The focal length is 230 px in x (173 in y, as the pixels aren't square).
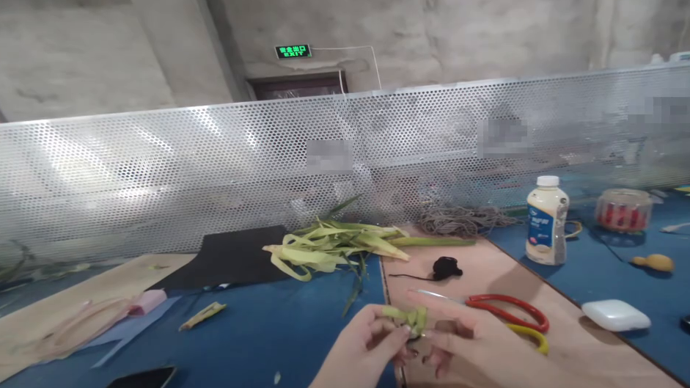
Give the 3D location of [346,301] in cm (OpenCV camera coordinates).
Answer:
(0.7, 23.9, 40.4)

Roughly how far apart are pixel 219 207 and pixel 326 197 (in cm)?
29.2

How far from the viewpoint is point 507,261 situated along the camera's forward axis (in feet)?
1.386

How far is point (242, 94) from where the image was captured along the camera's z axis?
7.752ft

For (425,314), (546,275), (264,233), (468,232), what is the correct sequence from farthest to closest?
1. (264,233)
2. (468,232)
3. (546,275)
4. (425,314)

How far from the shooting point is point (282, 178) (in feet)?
2.180

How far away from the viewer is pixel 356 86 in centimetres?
225.3

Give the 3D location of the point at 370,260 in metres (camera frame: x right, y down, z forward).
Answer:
(0.061, 0.196, 0.524)

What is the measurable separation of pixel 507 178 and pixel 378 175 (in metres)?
0.396

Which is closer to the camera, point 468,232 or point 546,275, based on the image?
point 546,275

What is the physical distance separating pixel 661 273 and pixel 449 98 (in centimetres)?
61.3

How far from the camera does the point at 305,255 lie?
20.58 inches

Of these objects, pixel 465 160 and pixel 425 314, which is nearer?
pixel 425 314

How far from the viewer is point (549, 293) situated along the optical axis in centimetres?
32.2

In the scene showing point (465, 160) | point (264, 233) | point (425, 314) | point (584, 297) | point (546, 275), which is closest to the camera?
point (425, 314)

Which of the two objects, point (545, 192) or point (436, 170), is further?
point (436, 170)

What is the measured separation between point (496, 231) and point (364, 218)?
359mm

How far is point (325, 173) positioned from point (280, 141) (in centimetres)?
15.6

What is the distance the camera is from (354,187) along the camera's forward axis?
0.658 m

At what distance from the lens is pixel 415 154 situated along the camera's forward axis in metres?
0.600

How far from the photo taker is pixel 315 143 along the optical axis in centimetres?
61.6

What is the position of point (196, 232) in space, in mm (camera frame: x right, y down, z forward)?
(-411, 142, 746)

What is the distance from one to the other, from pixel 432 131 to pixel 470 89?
0.547 ft
